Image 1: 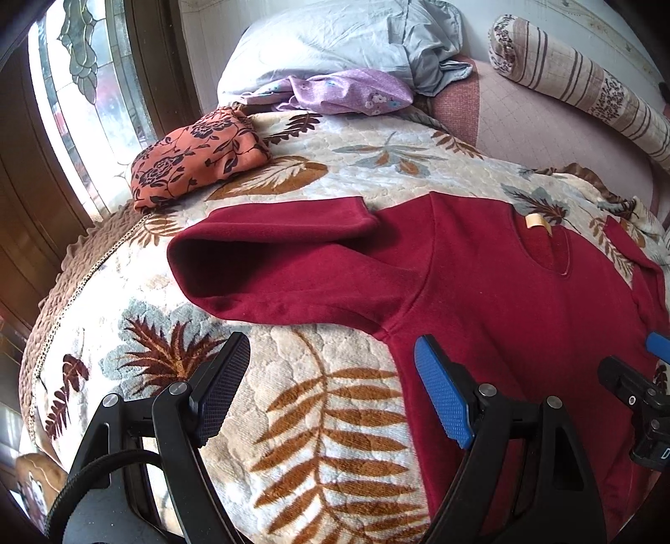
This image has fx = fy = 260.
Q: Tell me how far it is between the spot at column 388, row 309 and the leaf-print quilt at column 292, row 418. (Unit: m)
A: 0.103 m
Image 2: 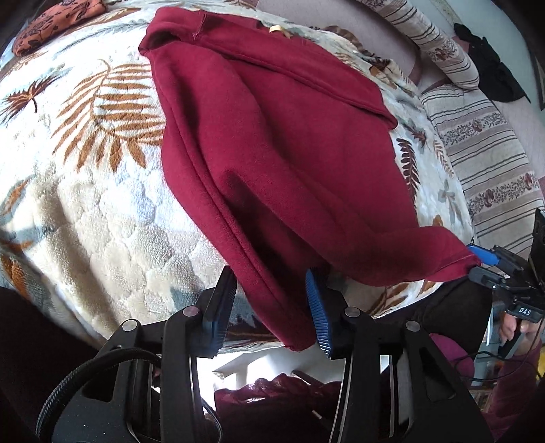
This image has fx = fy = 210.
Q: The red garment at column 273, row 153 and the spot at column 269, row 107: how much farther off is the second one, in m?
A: 0.075 m
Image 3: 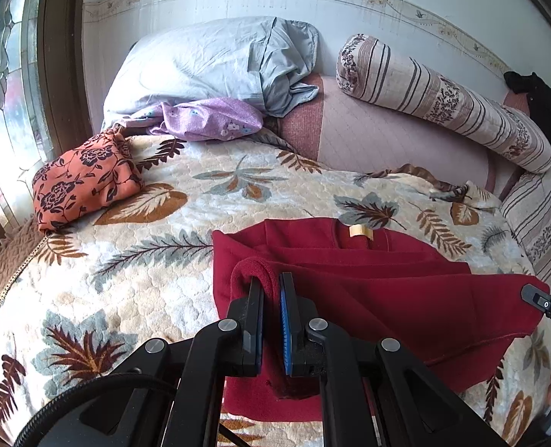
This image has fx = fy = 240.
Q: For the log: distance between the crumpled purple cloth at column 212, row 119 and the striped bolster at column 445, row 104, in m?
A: 0.536 m
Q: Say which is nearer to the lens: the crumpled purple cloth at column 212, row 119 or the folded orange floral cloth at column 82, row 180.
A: the folded orange floral cloth
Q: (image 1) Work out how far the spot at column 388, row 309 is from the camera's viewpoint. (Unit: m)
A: 0.184 m
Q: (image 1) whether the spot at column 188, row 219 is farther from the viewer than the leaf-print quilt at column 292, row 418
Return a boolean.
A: true
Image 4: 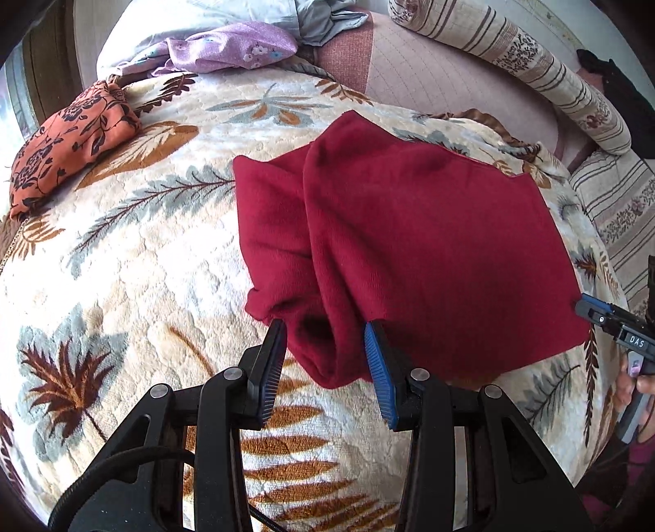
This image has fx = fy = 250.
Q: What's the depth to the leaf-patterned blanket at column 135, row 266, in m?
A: 0.155 m
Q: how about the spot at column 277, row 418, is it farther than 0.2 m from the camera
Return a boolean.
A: false
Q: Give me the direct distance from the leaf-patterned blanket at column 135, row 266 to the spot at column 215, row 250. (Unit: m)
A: 0.069 m
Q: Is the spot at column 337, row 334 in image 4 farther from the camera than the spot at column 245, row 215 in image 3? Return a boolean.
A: false
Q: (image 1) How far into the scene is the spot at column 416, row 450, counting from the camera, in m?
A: 0.126 m
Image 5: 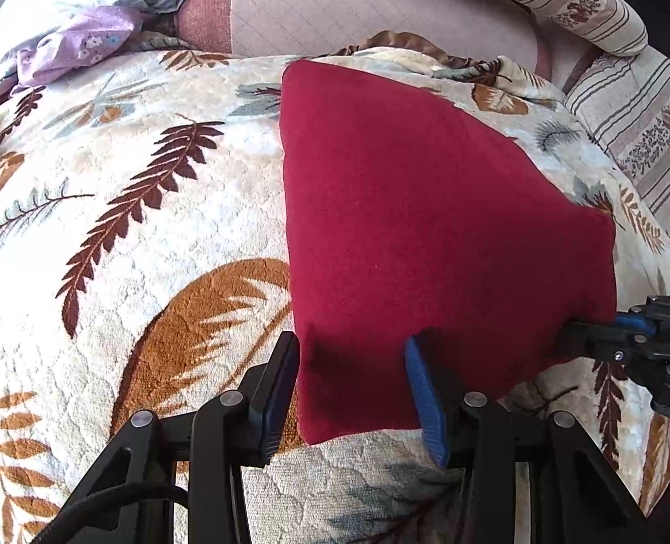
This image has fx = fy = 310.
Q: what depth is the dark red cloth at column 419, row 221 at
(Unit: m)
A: 0.137 m
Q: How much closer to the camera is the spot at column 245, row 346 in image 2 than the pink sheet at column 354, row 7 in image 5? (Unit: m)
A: 0.211 m
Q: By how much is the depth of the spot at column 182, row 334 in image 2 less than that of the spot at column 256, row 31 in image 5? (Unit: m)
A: 0.298 m
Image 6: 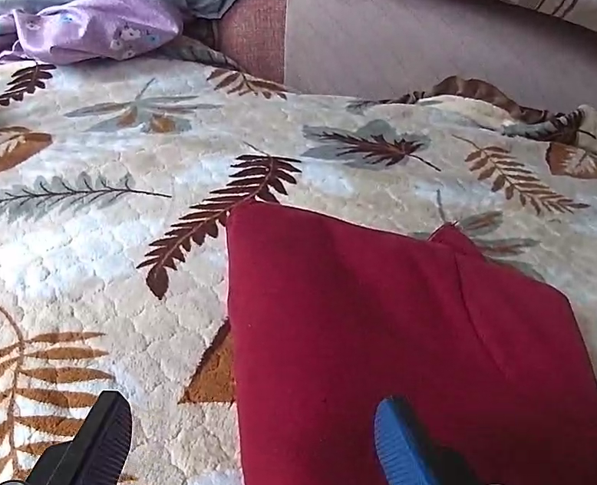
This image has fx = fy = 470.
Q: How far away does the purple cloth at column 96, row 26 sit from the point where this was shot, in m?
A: 0.523 m
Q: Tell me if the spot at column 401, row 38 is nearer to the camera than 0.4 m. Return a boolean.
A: false
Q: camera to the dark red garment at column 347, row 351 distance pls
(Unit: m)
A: 0.210 m
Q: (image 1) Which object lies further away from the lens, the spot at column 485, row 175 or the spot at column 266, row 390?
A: the spot at column 485, row 175
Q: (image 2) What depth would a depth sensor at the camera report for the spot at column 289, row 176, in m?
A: 0.108 m
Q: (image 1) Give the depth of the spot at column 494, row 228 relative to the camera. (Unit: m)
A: 0.250 m
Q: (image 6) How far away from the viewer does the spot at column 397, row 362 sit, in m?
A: 0.211 m
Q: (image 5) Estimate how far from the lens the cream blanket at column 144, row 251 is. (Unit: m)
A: 0.173 m
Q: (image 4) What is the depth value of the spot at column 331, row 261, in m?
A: 0.143 m
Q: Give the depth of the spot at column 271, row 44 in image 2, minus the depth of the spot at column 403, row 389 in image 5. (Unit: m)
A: 0.108 m
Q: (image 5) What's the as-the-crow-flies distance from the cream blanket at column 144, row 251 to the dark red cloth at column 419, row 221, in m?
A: 0.167 m
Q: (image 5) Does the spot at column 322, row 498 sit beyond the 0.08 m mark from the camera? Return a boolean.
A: true
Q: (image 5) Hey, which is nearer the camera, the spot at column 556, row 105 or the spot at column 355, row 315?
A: the spot at column 355, row 315
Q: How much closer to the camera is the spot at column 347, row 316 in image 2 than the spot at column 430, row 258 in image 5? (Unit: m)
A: 0.055 m
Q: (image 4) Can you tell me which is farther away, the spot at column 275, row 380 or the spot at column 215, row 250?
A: the spot at column 215, row 250
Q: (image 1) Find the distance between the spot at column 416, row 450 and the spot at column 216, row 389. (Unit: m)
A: 0.125 m
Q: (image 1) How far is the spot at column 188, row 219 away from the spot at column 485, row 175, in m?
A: 0.457 m
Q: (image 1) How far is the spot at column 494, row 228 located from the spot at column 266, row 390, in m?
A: 0.280 m
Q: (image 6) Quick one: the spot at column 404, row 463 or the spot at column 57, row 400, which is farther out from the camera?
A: the spot at column 57, row 400
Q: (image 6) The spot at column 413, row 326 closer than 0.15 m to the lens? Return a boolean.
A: false
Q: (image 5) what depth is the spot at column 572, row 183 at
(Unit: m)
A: 0.303 m
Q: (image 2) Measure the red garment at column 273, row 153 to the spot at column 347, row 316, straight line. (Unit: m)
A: 0.088 m
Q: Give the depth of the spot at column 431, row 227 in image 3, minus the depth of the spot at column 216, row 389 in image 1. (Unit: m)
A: 0.354 m
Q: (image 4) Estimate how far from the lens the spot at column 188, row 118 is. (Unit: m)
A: 0.267 m
